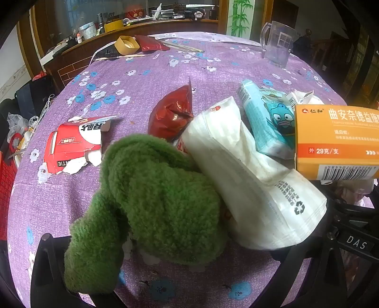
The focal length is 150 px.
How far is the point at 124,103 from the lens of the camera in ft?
0.612

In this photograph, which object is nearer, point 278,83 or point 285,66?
point 278,83

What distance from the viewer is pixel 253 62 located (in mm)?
304

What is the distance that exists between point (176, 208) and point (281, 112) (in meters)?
0.110

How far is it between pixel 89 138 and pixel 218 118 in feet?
0.385

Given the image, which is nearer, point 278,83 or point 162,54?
point 278,83

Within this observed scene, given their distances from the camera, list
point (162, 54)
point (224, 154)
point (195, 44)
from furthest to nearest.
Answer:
point (195, 44), point (162, 54), point (224, 154)

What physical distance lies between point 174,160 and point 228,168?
0.100ft

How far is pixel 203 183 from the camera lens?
0.232 feet

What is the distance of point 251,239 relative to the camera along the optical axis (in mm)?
62

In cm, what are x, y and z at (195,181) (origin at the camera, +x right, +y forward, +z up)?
(0.3, 6.9, -1.1)

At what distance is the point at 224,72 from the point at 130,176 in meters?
0.259

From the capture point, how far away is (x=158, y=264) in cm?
8.7

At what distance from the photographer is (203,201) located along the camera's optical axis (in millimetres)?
64

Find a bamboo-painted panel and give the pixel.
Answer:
(239, 16)

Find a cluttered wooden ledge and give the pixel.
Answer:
[165, 24]

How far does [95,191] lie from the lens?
0.382 feet

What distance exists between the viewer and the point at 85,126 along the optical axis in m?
0.117

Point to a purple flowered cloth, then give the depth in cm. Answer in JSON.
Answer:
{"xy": [147, 78], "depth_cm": 22.7}

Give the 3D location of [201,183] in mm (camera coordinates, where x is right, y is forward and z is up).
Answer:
(6, 70, -12)
